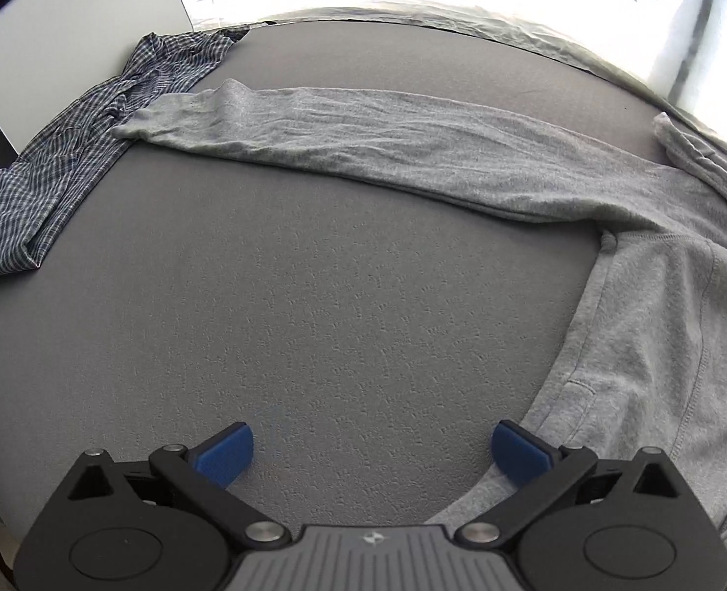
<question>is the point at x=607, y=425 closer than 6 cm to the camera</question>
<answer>no</answer>
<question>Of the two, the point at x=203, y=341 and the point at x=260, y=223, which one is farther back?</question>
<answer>point at x=260, y=223</answer>
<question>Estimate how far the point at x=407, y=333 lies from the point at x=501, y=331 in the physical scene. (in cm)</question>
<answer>4.6</answer>
